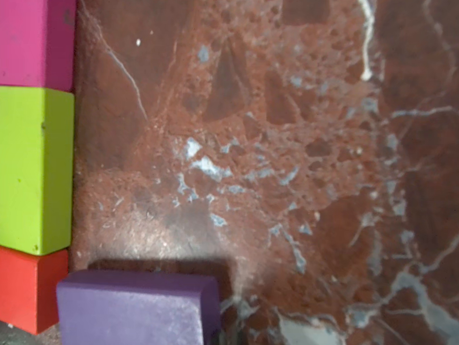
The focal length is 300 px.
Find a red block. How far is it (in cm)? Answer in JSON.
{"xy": [24, 276], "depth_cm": 11.8}
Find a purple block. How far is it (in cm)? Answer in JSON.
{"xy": [139, 323], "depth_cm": 9.8}
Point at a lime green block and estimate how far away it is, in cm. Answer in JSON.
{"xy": [30, 114], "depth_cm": 11.1}
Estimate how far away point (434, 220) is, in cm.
8.2
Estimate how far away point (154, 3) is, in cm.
10.8
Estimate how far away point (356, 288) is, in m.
0.090
